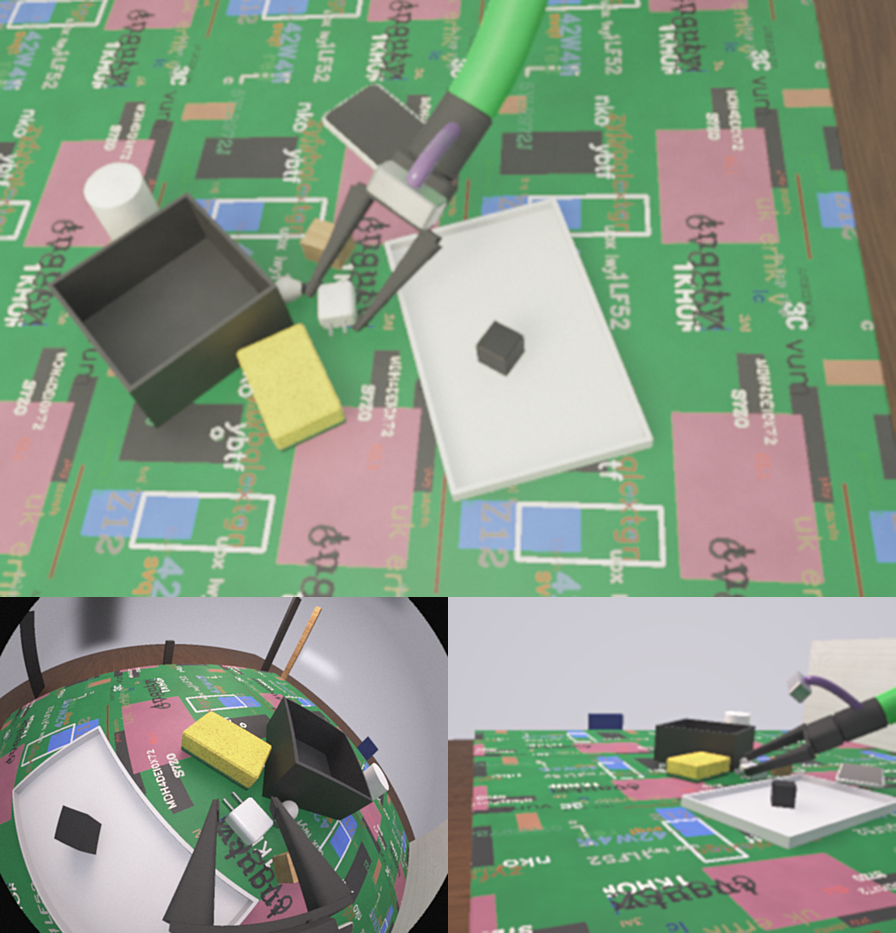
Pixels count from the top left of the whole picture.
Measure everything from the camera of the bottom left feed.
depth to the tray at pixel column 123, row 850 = 10 centimeters
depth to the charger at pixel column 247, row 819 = 13 centimeters
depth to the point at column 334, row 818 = 18 centimeters
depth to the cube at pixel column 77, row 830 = 7 centimeters
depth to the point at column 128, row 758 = 15 centimeters
